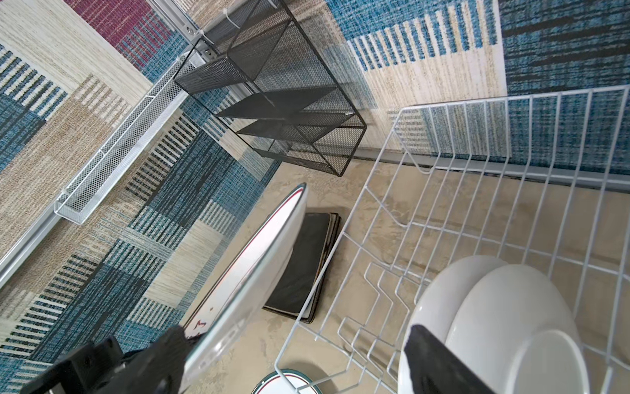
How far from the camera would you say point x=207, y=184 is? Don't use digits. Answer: seventy-seven centimetres
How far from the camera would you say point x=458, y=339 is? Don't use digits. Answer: twenty-one centimetres
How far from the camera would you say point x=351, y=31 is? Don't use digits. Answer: forty-two centimetres
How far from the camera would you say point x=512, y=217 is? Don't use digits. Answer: thirty-nine centimetres
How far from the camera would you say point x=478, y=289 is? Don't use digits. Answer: twenty-two centimetres
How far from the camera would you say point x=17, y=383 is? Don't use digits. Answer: fifty-five centimetres
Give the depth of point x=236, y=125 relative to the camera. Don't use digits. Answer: seventy-nine centimetres
